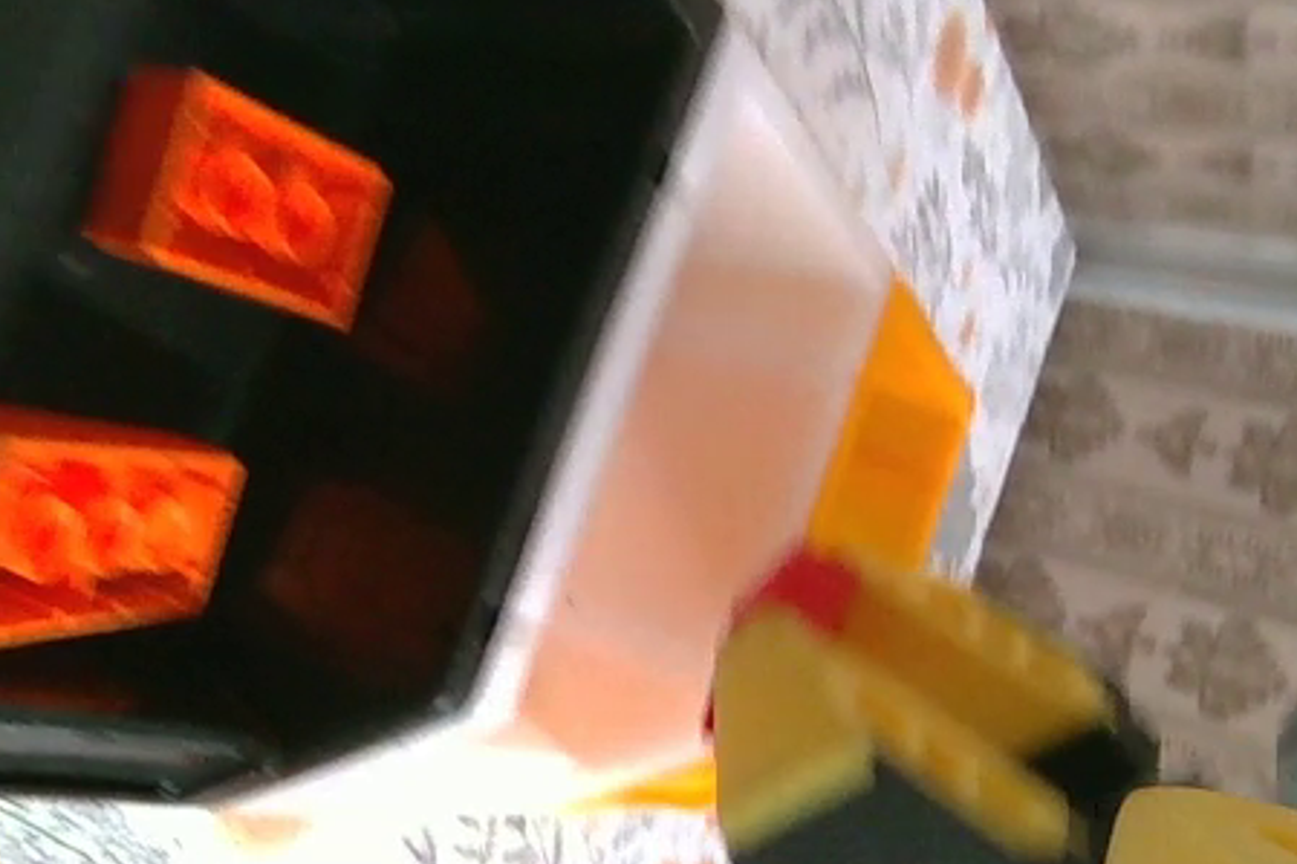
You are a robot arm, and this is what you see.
(1) The orange lego located at (226, 195) length?
Solution: I'd say 53 mm.
(2) need width of the orange lego located at (226, 195)
Solution: Just about 33 mm.
(3) Report the point-to-point distance between the orange lego located at (226, 195) and the white container located at (703, 432).
Solution: Around 162 mm.
(4) Which one is deeper in the image, the orange lego located at (226, 195) or the white container?
Solution: I think the white container.
